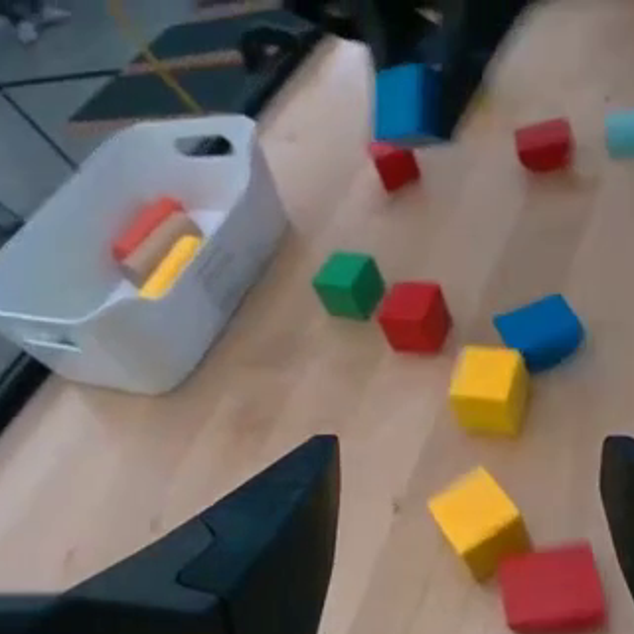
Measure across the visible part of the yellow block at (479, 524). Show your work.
Real size ~ 3.2 cm
Edges: (450, 547), (511, 500)
Size in the image = sqrt((511 - 450)**2 + (547 - 500)**2) = 77 px
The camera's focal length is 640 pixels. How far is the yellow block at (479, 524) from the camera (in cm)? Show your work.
Distance = focal length * real size / size in the image = 640 * 3.2 / 77 = 26.6 cm
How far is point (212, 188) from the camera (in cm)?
50.8
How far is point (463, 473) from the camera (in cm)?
31.4
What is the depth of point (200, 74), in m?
2.967
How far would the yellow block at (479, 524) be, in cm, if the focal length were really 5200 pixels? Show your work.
Distance = focal length * real size / size in the image = 5200 * 3.2 / 77 = 216.1 cm
